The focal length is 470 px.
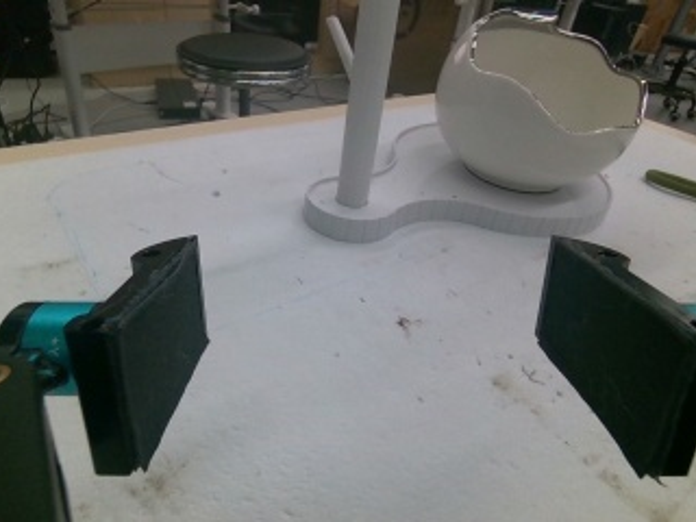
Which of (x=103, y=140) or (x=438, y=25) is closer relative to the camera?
(x=103, y=140)

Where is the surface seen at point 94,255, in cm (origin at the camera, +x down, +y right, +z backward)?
(-0.3, -13.4, -24.3)

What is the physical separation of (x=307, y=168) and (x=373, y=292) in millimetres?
147

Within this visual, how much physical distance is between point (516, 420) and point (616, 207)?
9.95 inches

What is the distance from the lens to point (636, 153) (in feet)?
1.605

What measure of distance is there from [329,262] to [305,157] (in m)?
0.141

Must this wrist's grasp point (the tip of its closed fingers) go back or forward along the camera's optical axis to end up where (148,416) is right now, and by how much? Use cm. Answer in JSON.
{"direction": "back", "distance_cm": 3.9}

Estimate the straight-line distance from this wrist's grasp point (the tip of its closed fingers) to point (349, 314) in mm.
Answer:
121

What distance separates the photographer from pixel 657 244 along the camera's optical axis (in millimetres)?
334

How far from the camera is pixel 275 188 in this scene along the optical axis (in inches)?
12.97

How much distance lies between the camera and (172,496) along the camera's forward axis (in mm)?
149

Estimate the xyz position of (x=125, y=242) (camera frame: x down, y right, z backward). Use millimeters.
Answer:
(-10, -123, -256)

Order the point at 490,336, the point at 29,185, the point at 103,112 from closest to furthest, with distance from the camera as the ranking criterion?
1. the point at 490,336
2. the point at 29,185
3. the point at 103,112

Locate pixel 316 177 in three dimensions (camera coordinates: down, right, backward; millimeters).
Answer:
(-62, -24, -350)

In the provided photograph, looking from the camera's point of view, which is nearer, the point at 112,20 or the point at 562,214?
the point at 562,214

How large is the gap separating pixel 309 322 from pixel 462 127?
0.179 meters

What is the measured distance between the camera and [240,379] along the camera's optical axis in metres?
0.191

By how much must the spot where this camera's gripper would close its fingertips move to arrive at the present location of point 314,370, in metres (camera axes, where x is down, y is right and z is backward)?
(0.039, -0.020, -0.086)

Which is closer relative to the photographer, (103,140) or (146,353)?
(146,353)

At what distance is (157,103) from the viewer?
208.9 cm

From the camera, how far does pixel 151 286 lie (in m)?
0.080

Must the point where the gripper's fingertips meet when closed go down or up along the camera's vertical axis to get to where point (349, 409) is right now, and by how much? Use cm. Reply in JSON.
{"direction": "down", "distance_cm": 5.1}

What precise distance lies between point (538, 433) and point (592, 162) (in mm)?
192

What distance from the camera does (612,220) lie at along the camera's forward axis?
13.94 inches

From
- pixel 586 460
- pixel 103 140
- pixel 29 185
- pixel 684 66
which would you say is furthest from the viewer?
pixel 684 66

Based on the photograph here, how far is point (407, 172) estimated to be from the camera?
0.346 meters

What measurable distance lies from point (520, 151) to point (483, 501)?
0.708ft
